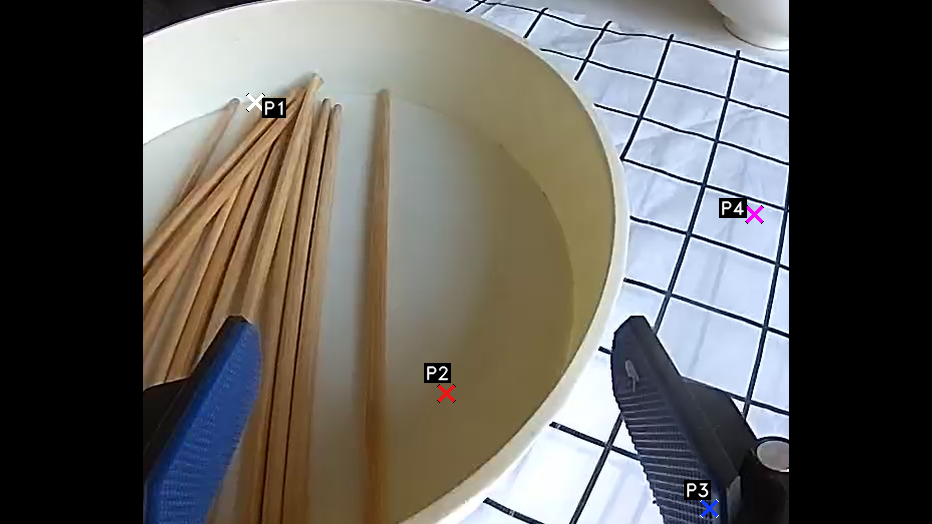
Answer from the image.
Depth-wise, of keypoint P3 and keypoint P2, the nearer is keypoint P3.
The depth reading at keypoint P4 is 294 millimeters.
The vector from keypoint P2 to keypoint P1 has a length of 209 millimeters.
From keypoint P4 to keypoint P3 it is 259 millimeters.
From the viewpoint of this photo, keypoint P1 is 327 millimeters away.
